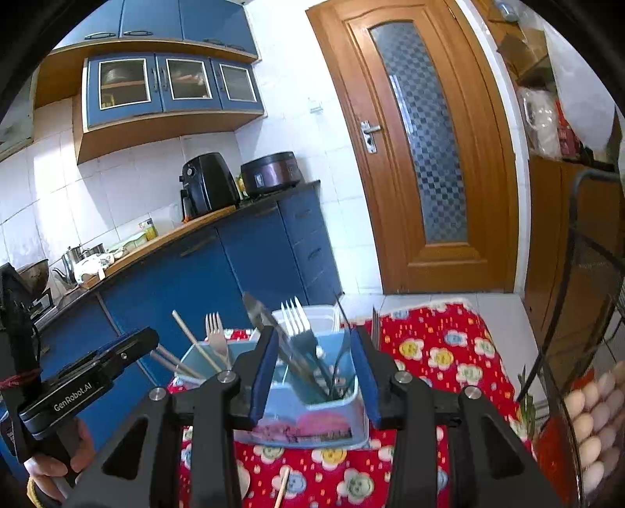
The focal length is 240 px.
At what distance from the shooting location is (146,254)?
541mm

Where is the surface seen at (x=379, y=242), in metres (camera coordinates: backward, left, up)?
(-1.346, -0.380, 0.168)

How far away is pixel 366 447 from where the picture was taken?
0.210m

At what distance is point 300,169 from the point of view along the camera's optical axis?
1379 mm

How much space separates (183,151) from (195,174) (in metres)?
0.410

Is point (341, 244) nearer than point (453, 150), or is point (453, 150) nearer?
point (453, 150)

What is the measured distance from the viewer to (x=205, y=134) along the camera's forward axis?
1225mm

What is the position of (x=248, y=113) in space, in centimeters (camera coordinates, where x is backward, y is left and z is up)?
(-116.0, 38.4, 93.4)

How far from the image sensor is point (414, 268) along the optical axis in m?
1.319

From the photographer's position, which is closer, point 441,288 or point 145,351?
point 145,351

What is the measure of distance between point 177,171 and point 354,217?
1.062 m

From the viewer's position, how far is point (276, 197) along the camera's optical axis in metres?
1.037

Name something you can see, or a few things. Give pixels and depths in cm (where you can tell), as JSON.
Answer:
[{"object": "holder", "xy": [299, 417], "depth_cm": 19.5}, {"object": "dark blade-like utensil", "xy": [259, 312], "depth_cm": 22.5}, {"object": "white fork", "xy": [296, 321], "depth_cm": 23.2}, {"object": "black wire rack", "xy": [578, 274]}]

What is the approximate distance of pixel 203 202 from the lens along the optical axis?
3.068 feet

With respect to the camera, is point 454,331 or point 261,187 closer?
point 454,331

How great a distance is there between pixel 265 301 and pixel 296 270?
0.872 feet

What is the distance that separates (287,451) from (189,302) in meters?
0.601

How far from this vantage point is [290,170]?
1174mm
